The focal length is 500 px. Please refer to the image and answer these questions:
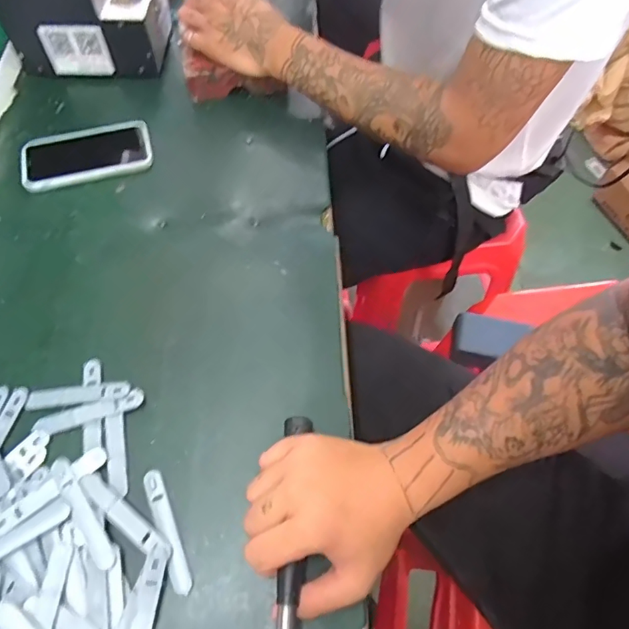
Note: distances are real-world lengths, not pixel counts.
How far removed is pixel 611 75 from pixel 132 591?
1.729 m

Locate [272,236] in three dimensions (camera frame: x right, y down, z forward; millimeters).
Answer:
(-45, -84, 534)

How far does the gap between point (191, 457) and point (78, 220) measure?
300 millimetres

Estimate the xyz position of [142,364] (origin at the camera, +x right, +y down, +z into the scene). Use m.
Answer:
(-0.161, 0.047, 0.461)

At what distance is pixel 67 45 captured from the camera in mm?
619

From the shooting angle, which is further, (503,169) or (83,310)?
(503,169)

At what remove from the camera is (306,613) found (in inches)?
13.84

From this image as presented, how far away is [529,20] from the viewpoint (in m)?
0.438

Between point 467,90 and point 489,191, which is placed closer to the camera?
point 467,90

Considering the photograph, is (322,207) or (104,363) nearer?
(104,363)

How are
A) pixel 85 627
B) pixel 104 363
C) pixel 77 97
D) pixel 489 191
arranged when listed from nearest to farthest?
pixel 85 627, pixel 104 363, pixel 77 97, pixel 489 191

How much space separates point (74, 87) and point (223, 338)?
433mm

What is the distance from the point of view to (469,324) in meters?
0.727

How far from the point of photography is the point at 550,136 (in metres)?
0.654

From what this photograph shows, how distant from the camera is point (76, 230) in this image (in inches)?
21.03

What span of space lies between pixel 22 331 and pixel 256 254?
24.2cm

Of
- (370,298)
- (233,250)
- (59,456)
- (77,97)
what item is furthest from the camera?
(370,298)

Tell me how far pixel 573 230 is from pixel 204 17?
1.223 meters

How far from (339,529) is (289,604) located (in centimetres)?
6.1

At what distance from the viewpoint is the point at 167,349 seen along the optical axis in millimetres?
470

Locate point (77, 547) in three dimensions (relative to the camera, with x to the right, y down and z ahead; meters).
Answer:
(-0.181, 0.178, 0.372)

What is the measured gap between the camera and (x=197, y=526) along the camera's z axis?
38.9 centimetres

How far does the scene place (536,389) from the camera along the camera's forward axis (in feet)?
1.198
